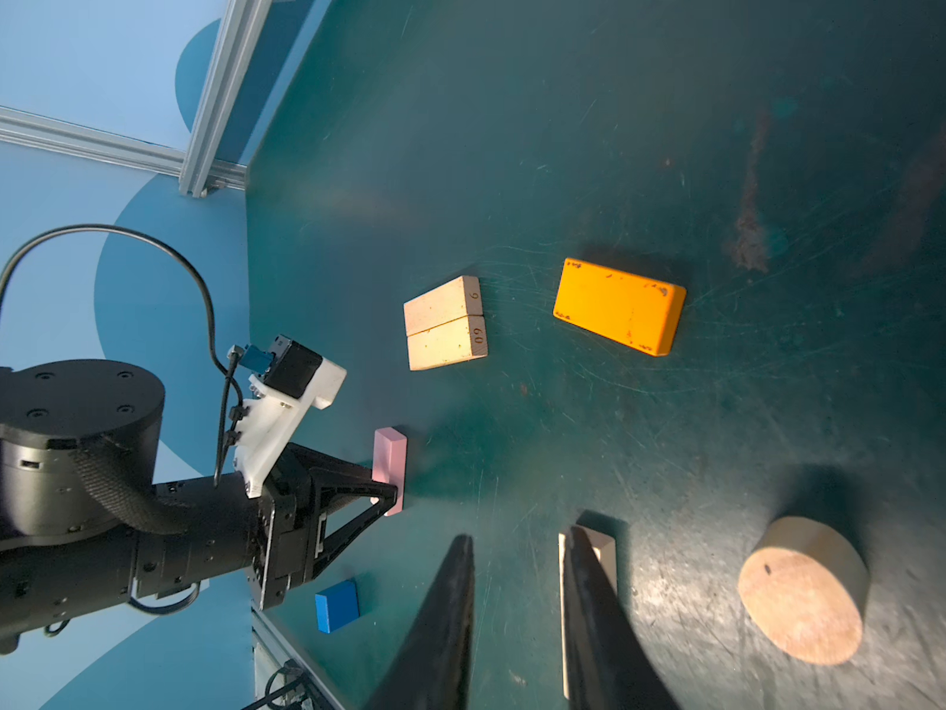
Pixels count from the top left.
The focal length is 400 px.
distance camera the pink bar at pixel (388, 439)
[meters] Approx. 0.33 m.
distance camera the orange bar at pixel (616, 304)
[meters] Approx. 0.18 m.
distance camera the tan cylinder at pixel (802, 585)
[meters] Approx. 0.12 m.
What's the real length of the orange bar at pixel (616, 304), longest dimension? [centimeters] Approx. 6 cm.
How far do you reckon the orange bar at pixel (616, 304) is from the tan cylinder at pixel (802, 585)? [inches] Approx. 4 in.
